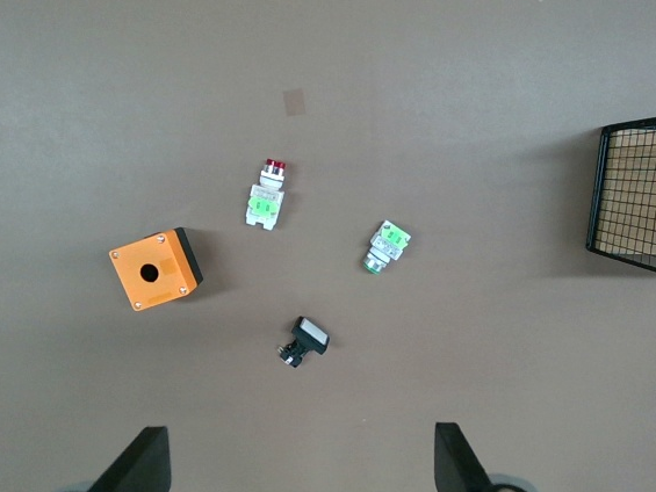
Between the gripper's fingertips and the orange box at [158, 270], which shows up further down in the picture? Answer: the gripper's fingertips
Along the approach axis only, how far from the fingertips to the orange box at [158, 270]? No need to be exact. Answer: approximately 14 in
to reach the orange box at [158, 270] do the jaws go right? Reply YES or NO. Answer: NO
